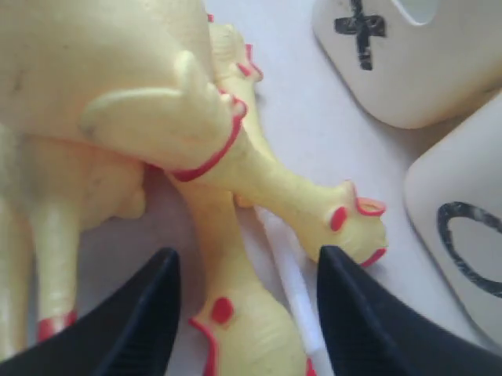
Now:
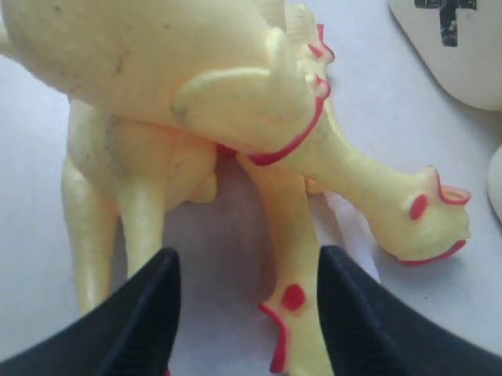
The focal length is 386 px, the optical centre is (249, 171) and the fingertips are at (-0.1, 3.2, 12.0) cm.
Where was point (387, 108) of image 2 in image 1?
[313, 126]
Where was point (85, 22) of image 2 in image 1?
out of view
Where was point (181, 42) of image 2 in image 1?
[83, 62]
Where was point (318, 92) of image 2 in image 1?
[235, 112]
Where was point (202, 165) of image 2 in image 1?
[128, 181]
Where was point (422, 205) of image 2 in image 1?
[341, 217]
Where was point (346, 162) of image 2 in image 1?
[266, 178]
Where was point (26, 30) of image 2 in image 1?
out of view
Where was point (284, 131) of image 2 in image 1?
[201, 149]
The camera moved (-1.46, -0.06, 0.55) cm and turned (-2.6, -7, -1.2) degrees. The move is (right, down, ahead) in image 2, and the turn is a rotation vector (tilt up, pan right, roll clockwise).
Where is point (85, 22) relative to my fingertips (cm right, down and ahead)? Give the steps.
Same point in image 1: out of view, so can't triangulate
Depth by eye: about 11.4 cm
Right of the camera = (x - centre x) * depth / focal length = (85 - 249) * 11.4 / 386 = -4.8 cm
Down from the camera = (y - centre y) * depth / focal length = (22 - 171) * 11.4 / 386 = -4.4 cm
Offset = (right, down, depth) - fingertips = (-4.8, -4.4, 11.4) - (-0.1, 3.2, 12.0) = (-4.7, -7.6, -0.6) cm
Between the fingers? no
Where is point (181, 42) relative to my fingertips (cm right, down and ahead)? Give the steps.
Same point in image 1: (83, 62)
Lens distortion: small
Corrected for the turn = (83, 62) rotated by (2.6, 7, 1.2) degrees = (137, 45)
Disparity in x = 137 - 181 = -44 px
Pixels from centre = 137 - 249 = -112 px
Depth = (focal length * move right - pixels from centre * move ahead) / disparity = (386 * (-1.46) - (-112) * 0.55) / (-44) = (-563.56 - (-61.6)) / (-44) = -501.96 / (-44) = 11.4 cm
Right of the camera = (x - centre x) * depth / focal length = (181 - 249) * 11.4 / 386 = -2.0 cm
Down from the camera = (y - centre y) * depth / focal length = (42 - 171) * 11.4 / 386 = -3.8 cm
Offset = (right, down, depth) - fingertips = (-2.0, -3.8, 11.4) - (-0.1, 3.2, 12.0) = (-1.9, -7.0, -0.6) cm
Between the fingers? no
